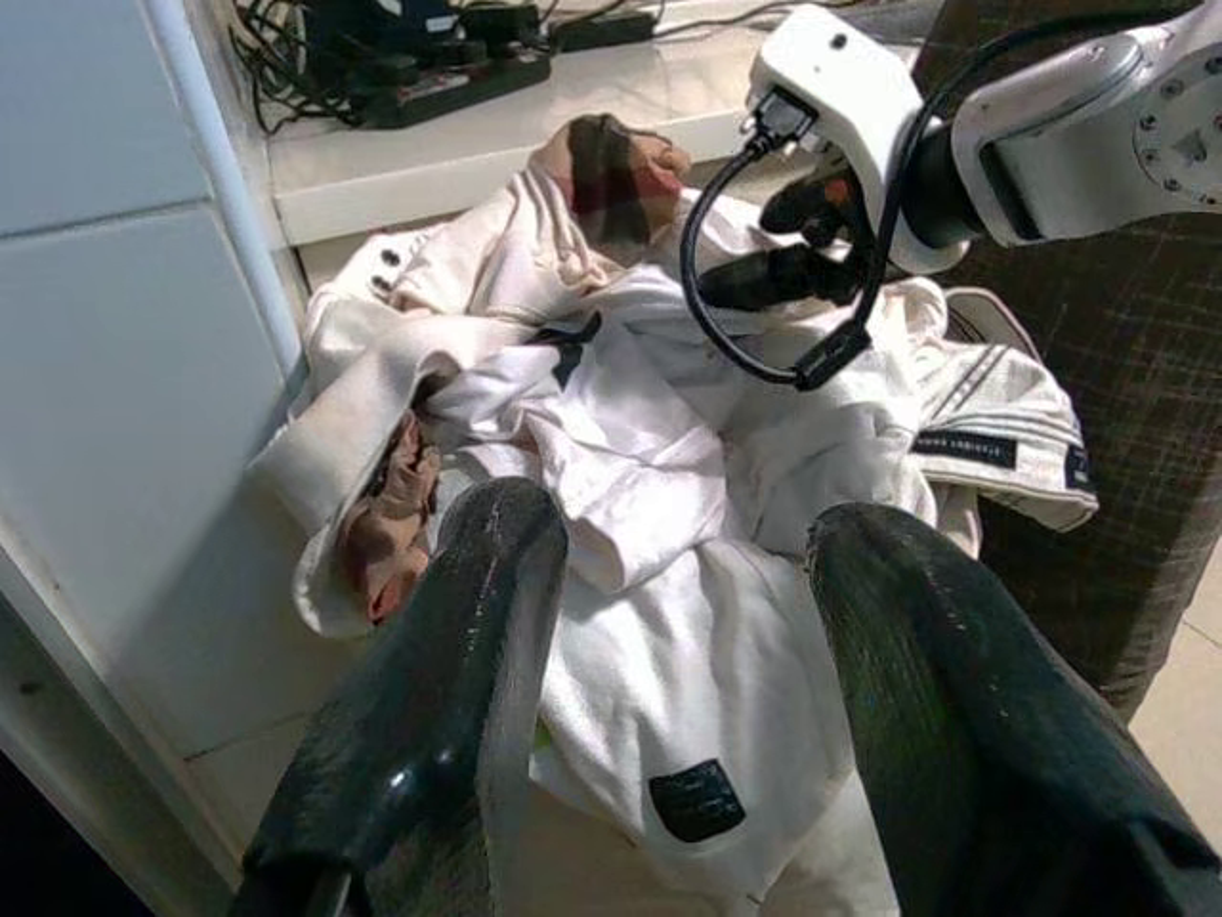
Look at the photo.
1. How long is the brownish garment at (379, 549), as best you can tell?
around 6.3 cm
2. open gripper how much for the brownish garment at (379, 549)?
around 2.9 cm
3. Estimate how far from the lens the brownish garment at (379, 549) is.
around 30.1 cm
